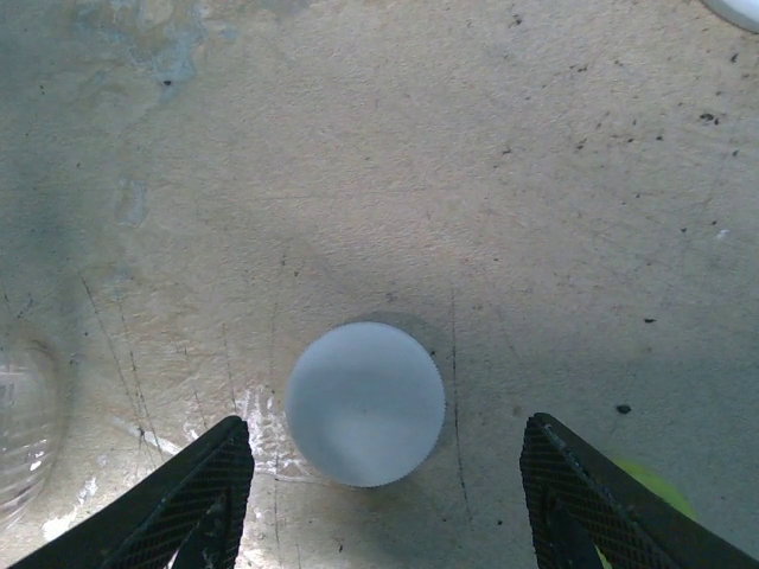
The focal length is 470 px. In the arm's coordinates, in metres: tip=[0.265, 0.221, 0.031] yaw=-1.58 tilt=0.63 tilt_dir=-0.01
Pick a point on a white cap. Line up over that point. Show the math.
White cap: pixel (364, 403)
Where the gripper would land: (387, 428)
Offset right in the image: about -0.005 m
Offset up in the image: about 0.006 m
Image right, in the arm's axes = (cos(yaw), sin(yaw)) = (cos(-1.58), sin(-1.58)) = (-0.009, -1.000)
Image up, in the arm's axes = (-sin(yaw), cos(yaw)) = (1.000, -0.009)
Move = offset right * image right + offset up * image up = -0.005 * (-0.009, -1.000) + 0.006 * (1.000, -0.009) = (0.006, 0.005) m
Target = tip + move = (0.265, 0.221) + (0.006, 0.005) = (0.271, 0.226) m
Length of the move = sqrt(0.006^2 + 0.005^2) = 0.008 m
Lined up already (within 0.02 m)? 0.008 < 0.02, so yes
